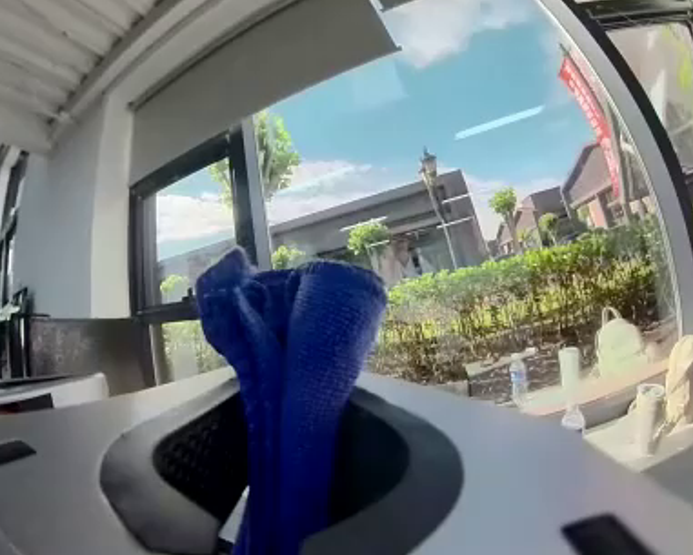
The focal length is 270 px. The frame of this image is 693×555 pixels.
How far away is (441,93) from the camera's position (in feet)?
3.17

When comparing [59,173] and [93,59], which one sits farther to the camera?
[59,173]

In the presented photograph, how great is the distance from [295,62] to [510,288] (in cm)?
130.1

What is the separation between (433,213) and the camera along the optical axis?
1011 mm

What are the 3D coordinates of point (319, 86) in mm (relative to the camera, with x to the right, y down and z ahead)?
(-91, -859, 1056)

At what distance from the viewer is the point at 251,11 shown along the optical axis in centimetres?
102.0

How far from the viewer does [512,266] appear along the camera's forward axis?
967 millimetres

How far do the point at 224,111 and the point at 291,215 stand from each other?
0.67 m

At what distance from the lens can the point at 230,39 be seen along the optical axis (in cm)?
110.6

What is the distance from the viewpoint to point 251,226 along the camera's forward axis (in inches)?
43.76

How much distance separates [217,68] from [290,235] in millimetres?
1092

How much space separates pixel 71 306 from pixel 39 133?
179.2cm

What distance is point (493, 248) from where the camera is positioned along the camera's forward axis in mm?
979

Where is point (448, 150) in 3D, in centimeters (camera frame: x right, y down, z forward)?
(40.7, -46.9, 98.1)

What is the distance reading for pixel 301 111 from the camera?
1.11m

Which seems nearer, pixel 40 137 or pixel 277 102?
pixel 277 102

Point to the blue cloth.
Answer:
(277, 415)
